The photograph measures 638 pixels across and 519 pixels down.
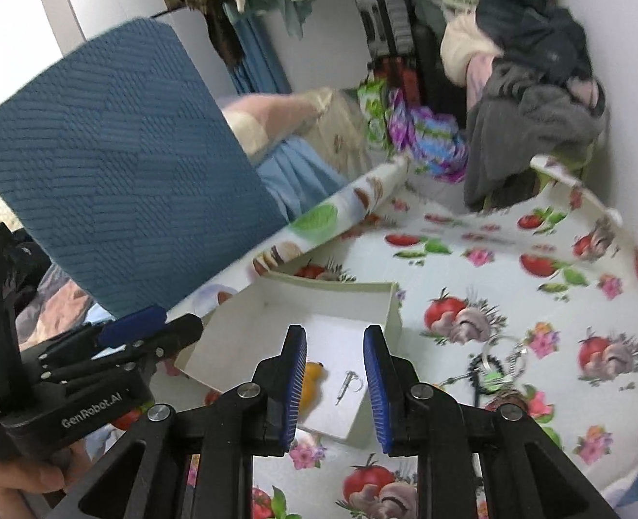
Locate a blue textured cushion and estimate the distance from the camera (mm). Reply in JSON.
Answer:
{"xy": [115, 176], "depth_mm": 318}

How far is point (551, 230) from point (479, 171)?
366 mm

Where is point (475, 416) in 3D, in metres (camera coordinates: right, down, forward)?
(0.043, 0.043, 0.066)

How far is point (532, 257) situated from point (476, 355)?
0.207 meters

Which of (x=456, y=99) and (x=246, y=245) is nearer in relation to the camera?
(x=246, y=245)

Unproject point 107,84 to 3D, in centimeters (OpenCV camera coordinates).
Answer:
(-28.8, -23.4, 27.4)

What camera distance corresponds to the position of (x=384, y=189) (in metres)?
0.630

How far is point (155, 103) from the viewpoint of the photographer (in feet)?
1.118

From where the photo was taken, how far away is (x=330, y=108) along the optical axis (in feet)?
2.511

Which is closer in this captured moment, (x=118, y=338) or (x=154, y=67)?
(x=118, y=338)

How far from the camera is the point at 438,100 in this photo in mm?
1293

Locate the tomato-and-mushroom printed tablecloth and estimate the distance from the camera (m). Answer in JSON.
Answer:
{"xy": [503, 274], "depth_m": 0.394}

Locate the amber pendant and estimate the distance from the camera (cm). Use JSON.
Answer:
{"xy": [310, 388], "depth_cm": 38.0}

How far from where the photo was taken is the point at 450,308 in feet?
1.285

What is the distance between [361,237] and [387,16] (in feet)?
4.365

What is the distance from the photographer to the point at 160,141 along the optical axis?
0.360 meters

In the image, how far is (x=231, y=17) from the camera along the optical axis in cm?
133.9

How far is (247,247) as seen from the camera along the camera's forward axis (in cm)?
52.9

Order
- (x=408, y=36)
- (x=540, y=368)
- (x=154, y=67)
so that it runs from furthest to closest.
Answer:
(x=408, y=36), (x=154, y=67), (x=540, y=368)

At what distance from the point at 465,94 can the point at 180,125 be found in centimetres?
134.4
